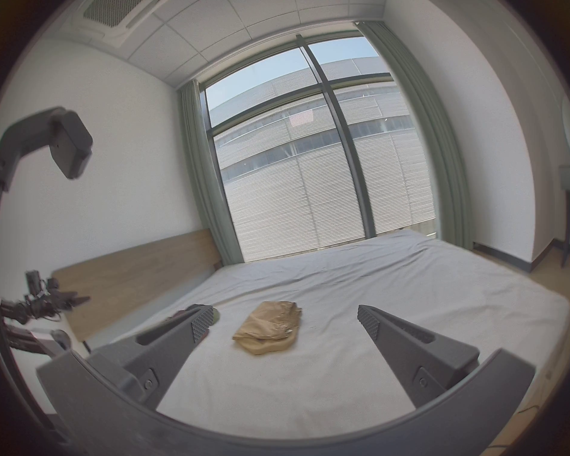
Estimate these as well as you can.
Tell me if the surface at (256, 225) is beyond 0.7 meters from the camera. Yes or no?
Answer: Yes
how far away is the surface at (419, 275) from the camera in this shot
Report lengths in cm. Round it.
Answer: Roughly 56 centimeters from the viewpoint.
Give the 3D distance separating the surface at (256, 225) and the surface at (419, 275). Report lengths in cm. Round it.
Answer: About 148 centimeters apart.
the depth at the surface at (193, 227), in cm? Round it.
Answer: Approximately 153 centimeters.
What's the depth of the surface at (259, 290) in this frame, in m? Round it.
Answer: It's 0.90 meters away.
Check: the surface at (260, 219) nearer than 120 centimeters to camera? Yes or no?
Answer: No
